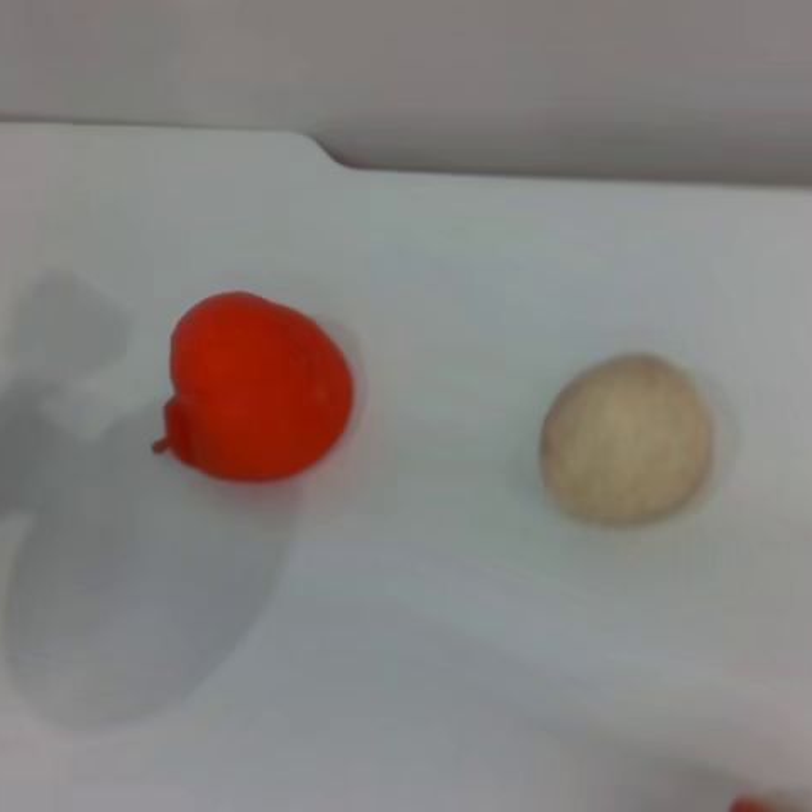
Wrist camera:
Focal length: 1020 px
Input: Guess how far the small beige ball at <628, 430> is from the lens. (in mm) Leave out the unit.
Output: 328
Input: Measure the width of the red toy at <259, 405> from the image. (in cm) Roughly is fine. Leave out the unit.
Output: 7
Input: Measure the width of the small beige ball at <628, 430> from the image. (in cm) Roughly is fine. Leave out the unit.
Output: 6
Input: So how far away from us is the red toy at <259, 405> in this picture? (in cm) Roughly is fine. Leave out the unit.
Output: 39
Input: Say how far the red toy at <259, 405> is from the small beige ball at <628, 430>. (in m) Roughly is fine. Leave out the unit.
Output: 0.14
